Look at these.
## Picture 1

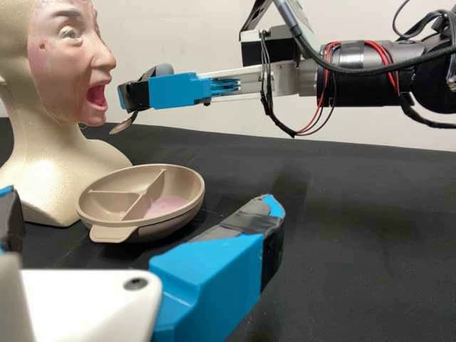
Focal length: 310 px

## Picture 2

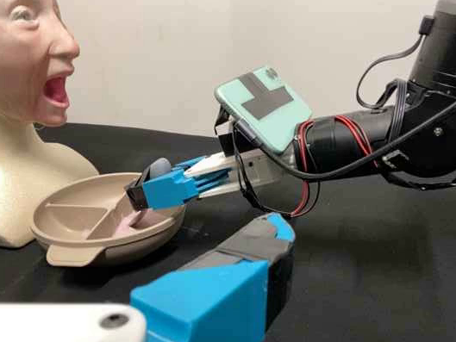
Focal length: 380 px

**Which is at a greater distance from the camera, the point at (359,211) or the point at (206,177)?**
point at (359,211)

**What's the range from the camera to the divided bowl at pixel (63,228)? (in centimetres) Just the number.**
42.8

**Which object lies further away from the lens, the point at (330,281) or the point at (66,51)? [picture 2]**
point at (66,51)

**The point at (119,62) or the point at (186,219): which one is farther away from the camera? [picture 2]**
point at (119,62)

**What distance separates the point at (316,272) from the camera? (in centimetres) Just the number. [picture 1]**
33.8

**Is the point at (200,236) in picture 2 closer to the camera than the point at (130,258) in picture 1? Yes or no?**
no

